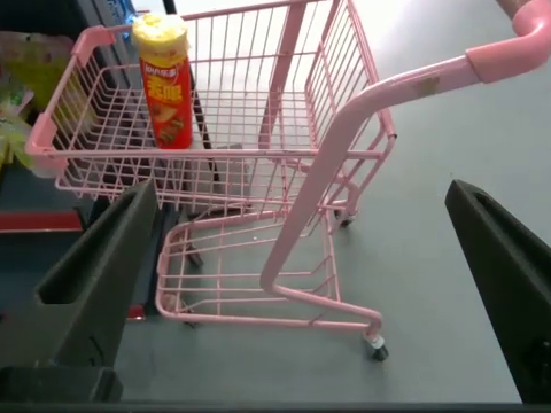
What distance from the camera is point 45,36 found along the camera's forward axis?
661mm

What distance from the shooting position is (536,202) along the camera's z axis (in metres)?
1.302

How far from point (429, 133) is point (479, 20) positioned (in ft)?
3.476

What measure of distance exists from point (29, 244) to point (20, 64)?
581mm

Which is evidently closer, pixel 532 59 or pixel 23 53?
pixel 532 59

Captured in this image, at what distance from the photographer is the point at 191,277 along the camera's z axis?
3.340 ft

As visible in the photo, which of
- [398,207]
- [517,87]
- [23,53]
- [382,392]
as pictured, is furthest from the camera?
[517,87]

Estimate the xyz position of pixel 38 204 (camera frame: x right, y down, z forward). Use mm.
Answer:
(-434, -3, 680)

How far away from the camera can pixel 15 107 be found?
23.09 inches

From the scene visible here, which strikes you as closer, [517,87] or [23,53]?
[23,53]

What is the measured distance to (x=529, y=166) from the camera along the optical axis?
1397mm

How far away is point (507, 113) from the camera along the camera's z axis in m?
1.570

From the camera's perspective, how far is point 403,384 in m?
0.963

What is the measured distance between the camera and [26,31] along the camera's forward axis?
2.240 feet

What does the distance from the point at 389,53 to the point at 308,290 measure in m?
1.378

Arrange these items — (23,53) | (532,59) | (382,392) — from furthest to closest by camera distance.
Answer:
(382,392)
(23,53)
(532,59)

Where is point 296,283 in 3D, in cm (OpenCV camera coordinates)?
(6.3, 23.3, 112.9)

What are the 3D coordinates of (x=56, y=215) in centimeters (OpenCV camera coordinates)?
(-39.8, 1.6, 67.7)

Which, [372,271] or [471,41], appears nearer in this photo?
[372,271]

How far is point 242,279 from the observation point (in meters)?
1.098

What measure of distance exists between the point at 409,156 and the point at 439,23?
1.100 metres

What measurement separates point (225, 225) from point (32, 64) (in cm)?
67.7

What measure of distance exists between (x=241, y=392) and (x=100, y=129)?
724 mm
